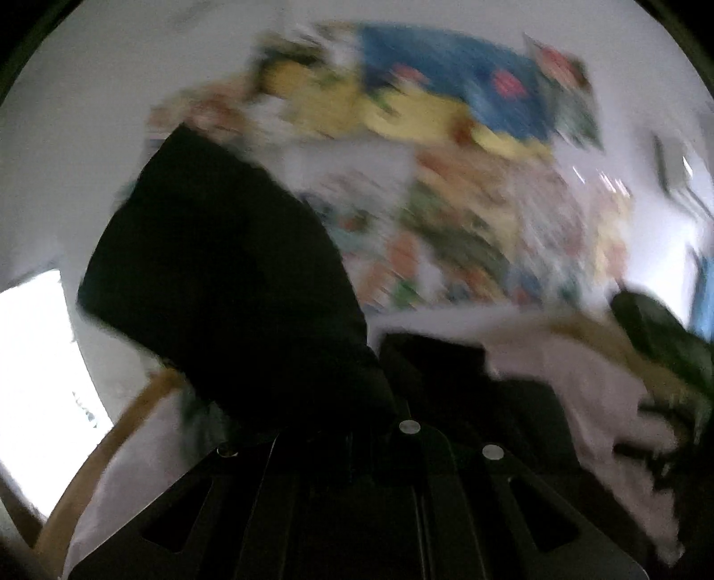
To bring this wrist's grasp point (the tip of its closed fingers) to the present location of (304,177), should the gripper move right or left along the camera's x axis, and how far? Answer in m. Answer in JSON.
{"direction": "left", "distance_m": 0.115}

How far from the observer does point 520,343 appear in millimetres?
601

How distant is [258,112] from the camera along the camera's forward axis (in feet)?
1.521

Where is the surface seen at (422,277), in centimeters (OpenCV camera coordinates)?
(15.3, -5.4, 62.5)

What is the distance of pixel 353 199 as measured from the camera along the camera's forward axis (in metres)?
0.560

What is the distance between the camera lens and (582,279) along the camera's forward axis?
64.5cm

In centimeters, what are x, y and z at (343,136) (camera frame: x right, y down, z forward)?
(-3.0, -34.5, 49.6)

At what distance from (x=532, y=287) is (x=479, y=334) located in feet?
0.670

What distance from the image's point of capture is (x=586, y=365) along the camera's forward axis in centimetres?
43.1

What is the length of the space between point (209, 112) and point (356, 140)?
368 millimetres

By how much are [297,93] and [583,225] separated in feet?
2.785

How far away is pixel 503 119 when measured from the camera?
0.491 metres

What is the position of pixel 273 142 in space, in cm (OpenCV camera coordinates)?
(-17.9, -33.5, 48.9)

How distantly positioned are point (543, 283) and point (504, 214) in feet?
0.790

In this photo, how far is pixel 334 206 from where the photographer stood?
56.3cm

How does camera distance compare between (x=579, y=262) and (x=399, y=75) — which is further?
(x=579, y=262)

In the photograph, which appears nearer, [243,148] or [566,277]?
[243,148]

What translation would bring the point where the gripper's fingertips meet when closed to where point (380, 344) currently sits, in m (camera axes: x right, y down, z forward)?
(0.040, 0.040, 0.332)

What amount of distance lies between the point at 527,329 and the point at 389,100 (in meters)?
0.691

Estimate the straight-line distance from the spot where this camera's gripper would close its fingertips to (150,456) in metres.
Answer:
0.386

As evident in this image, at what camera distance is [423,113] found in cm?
48.7

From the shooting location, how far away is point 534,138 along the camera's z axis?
50.5cm

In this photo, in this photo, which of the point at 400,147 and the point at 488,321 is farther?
the point at 488,321

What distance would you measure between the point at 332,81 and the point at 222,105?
265mm

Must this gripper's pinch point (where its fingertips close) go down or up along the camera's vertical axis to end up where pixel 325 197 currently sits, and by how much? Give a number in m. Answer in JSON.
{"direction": "up", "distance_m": 0.257}
